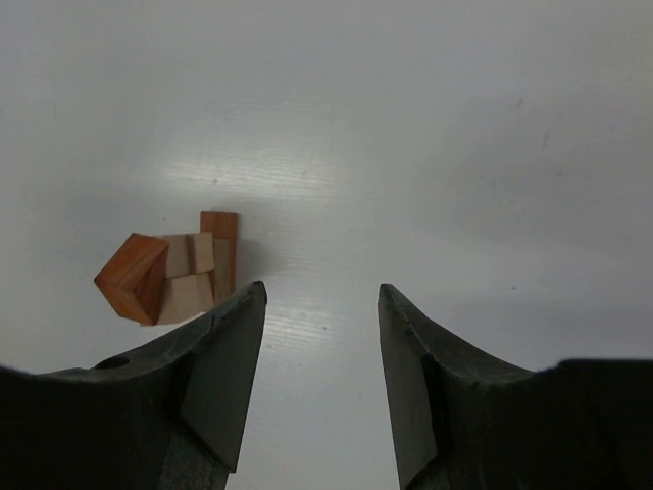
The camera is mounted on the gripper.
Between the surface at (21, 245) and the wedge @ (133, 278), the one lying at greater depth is the surface at (21, 245).
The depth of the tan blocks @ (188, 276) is 291 mm.
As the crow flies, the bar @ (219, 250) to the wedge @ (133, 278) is 97 mm.
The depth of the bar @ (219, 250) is 339 mm.
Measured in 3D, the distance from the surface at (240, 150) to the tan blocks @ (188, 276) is 134 mm.
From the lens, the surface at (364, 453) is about 360 mm away.
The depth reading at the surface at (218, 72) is 368 mm.
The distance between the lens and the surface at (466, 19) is 329 mm.
